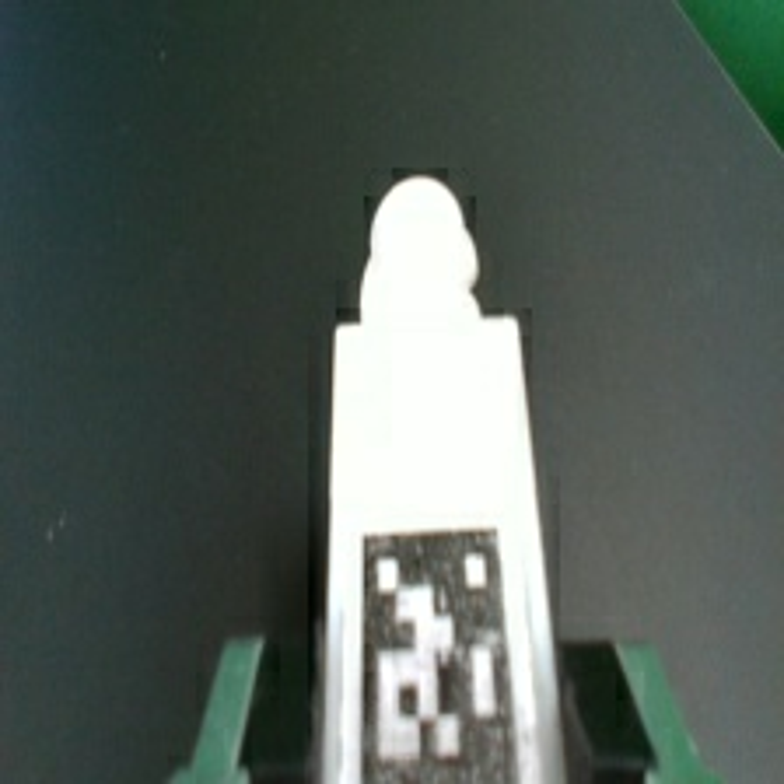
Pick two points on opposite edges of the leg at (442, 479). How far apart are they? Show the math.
Real size ~ 2.9 cm
Edges: (330, 479), (533, 479)
Size in pixels = 533 - 330 = 203 px
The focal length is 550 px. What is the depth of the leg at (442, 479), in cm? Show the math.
Depth = focal length * real size / size in pixels = 550 * 2.9 / 203 = 7.9 cm
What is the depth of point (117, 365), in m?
0.126
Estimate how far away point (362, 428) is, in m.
0.081
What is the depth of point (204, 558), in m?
0.110
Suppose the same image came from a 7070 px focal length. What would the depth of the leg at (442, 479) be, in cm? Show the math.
Depth = focal length * real size / size in pixels = 7070 * 2.9 / 203 = 101.0 cm
